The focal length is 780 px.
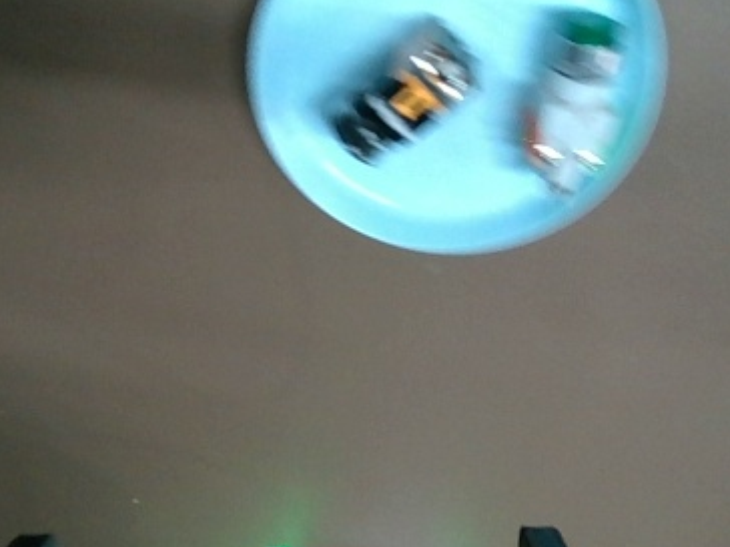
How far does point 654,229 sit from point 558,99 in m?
0.12

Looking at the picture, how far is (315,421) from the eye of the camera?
1.756 ft

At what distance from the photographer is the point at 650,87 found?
36.9 cm

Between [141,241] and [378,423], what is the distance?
0.20m

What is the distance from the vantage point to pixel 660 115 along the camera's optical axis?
0.38 meters

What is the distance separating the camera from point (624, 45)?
351mm

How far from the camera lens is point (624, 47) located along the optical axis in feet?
1.15

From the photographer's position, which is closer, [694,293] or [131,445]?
[694,293]

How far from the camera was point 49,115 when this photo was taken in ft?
1.31

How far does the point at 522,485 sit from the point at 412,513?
3.46 inches

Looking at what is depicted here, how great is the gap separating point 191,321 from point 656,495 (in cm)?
34.9

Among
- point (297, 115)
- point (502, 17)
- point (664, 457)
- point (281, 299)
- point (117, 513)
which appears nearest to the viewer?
point (502, 17)

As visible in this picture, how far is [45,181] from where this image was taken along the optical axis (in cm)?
42.5

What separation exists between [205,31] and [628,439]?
0.38m

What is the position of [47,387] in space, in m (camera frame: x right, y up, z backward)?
(-0.219, -0.079, -0.530)

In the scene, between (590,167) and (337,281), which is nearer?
(590,167)

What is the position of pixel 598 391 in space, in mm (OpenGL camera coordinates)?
(148, -75, -500)

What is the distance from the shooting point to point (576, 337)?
47.4 centimetres

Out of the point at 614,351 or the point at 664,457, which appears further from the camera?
the point at 664,457

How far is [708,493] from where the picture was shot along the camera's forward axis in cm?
55.5

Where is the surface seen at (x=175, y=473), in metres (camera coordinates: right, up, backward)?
(-0.142, -0.150, -0.581)

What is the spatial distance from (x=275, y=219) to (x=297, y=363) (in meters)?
0.11

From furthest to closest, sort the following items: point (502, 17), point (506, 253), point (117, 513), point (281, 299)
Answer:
point (117, 513)
point (281, 299)
point (506, 253)
point (502, 17)
